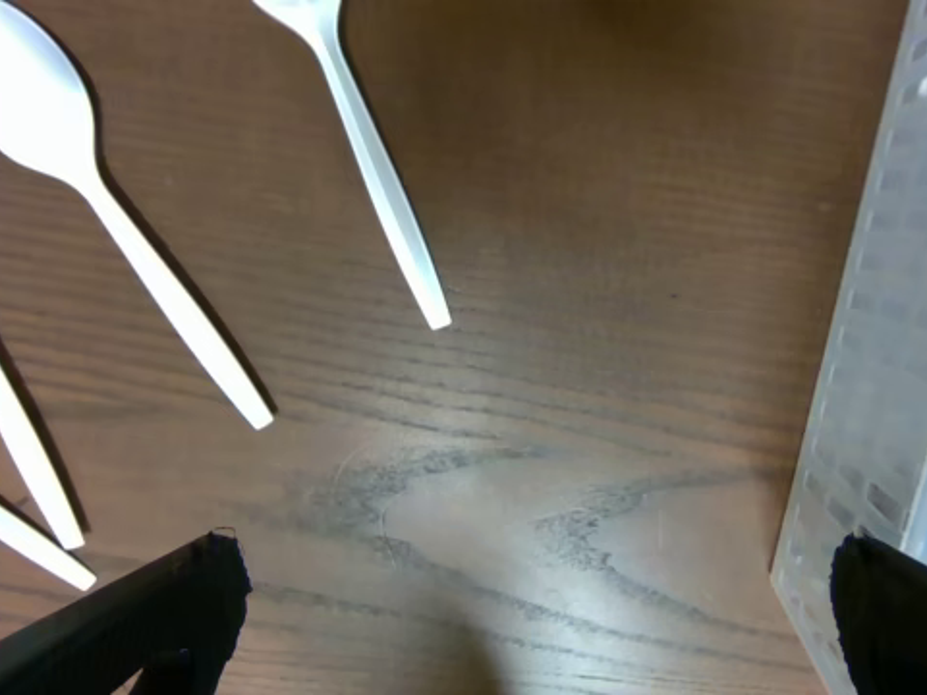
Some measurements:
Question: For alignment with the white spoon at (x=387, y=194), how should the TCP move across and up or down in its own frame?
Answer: left by 4.9 centimeters, up by 2.5 centimeters

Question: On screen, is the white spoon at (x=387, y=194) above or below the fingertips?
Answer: above

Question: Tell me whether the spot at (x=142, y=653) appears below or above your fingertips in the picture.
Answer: below

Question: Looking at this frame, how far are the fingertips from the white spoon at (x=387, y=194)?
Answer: 15.7 centimeters

